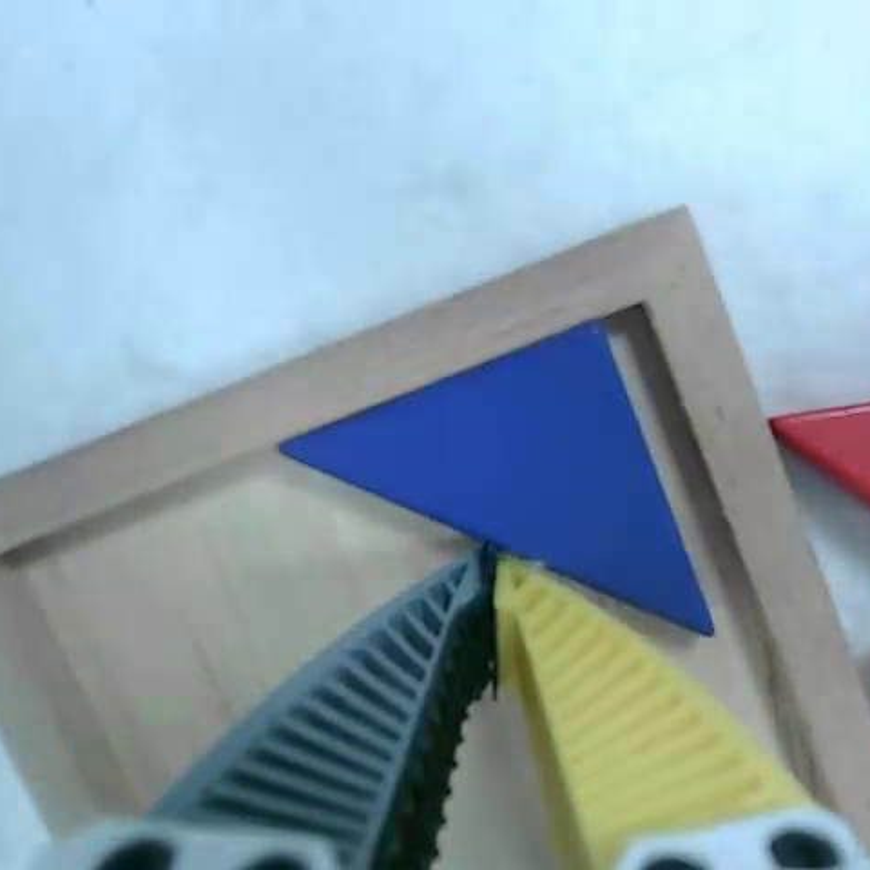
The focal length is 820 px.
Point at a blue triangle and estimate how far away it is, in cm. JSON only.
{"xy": [522, 452], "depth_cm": 11.6}
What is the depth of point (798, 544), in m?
0.12
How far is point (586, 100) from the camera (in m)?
0.12
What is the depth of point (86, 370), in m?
0.12
